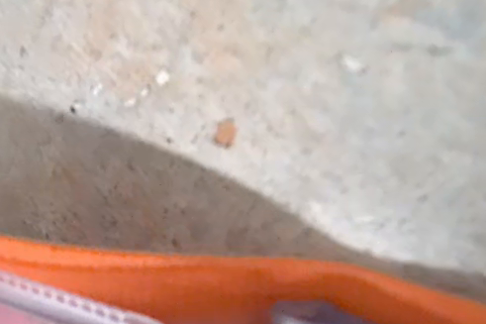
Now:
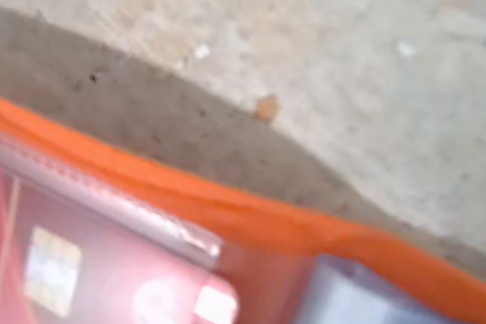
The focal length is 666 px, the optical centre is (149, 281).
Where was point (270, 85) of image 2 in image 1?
[226, 108]
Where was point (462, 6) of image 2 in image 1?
[403, 12]
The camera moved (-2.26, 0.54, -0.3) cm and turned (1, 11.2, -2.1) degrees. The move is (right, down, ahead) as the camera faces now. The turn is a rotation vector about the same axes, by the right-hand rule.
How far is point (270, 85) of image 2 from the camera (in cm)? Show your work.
In image 1: (226, 108)
Lens distortion: small, but non-square pixels can throw off triangulation
Depth: about 9.0 cm
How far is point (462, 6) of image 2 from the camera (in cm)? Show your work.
In image 1: (403, 12)
Lens distortion: small, but non-square pixels can throw off triangulation
Depth: about 7.6 cm
